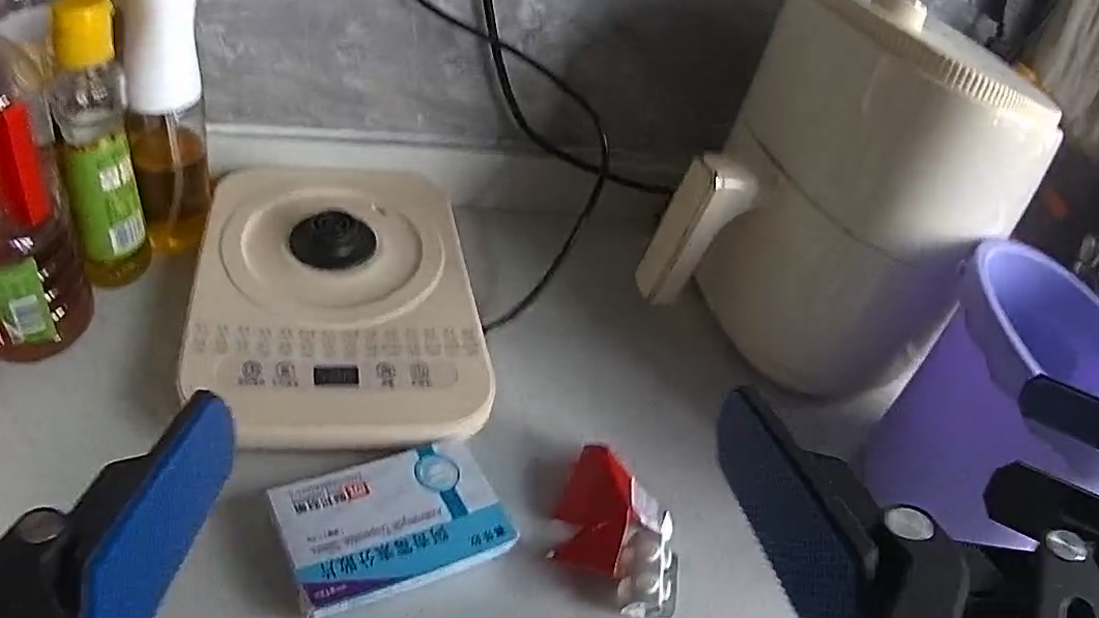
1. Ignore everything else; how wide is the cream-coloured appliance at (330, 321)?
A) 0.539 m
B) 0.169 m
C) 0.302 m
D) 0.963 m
B
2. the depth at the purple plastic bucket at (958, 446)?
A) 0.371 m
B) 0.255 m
B
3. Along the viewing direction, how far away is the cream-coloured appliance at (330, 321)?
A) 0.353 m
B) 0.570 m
A
